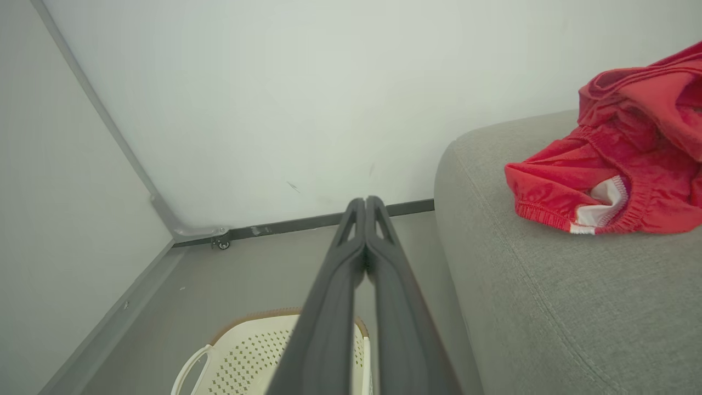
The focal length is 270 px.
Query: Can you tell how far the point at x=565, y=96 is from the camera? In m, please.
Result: 0.702
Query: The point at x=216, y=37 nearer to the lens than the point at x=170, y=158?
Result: yes
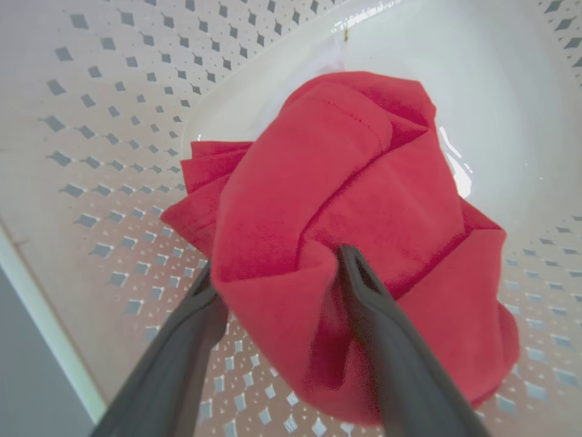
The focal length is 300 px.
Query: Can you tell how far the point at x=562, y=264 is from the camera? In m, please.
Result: 0.167
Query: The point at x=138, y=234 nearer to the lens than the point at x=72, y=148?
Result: no
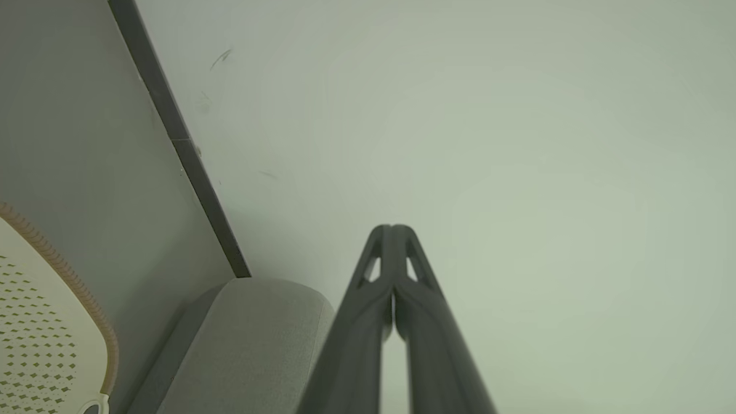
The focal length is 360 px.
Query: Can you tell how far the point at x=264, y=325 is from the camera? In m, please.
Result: 0.705
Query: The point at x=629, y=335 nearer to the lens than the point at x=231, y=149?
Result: no
